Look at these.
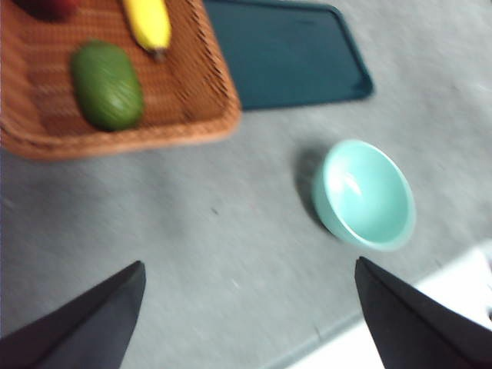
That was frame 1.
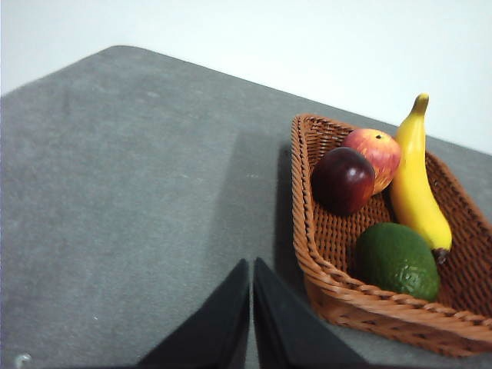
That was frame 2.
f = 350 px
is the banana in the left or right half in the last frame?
Right
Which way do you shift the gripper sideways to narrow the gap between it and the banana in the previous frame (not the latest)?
Left
